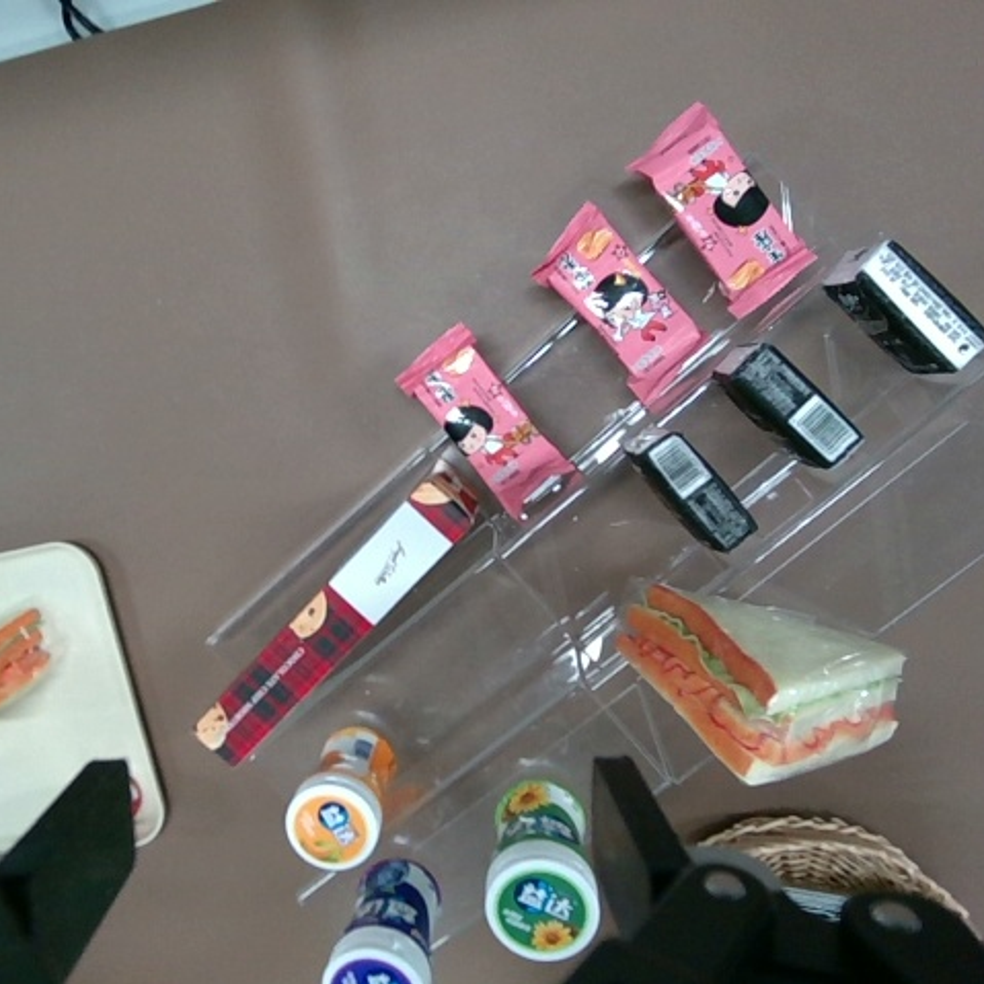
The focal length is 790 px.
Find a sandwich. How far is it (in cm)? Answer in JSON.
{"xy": [787, 697], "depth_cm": 32.8}
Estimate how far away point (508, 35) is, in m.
0.540
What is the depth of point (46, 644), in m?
0.660
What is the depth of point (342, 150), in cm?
56.8
